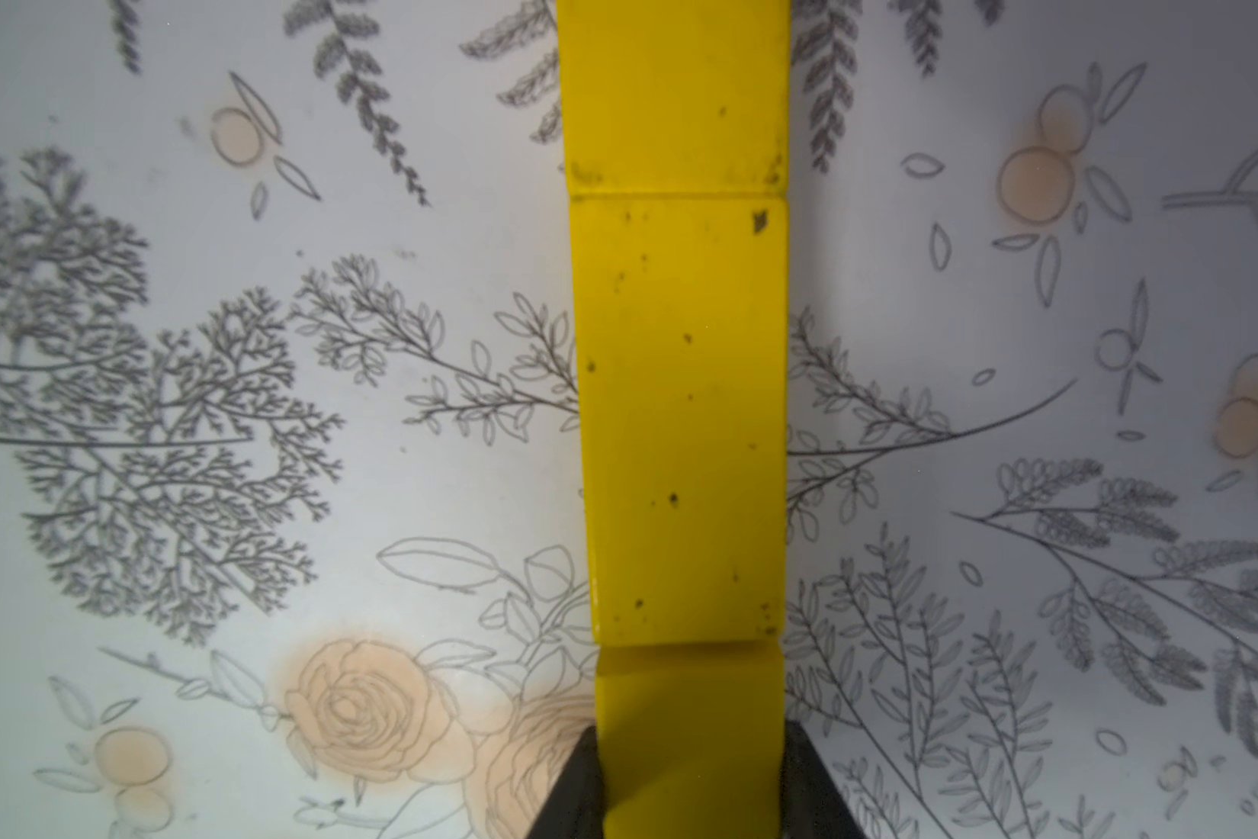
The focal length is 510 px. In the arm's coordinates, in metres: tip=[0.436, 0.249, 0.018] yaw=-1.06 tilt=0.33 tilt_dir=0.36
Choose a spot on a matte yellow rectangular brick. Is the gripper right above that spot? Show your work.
Matte yellow rectangular brick: pixel (689, 697)
Spot straight below the gripper: (690, 754)
Offset right in the image ≈ -0.001 m
Offset up in the image ≈ 0.019 m
Image right, in the arm's axes = (cos(yaw), sin(yaw)) = (cos(-1.06), sin(-1.06)) = (0.489, -0.872)
Image up, in the arm's axes = (-sin(yaw), cos(yaw)) = (0.872, 0.489)
Move = offset right × image right + offset up × image up = -0.001 × (0.489, -0.872) + 0.019 × (0.872, 0.489) = (0.016, 0.010) m
New position = tip + move = (0.436, 0.249) + (0.016, 0.010) = (0.452, 0.259) m
Distance to move = √(0.016² + 0.010²) = 0.019 m
Lined up (within 0.02 m)? 0.019 < 0.02, so yes
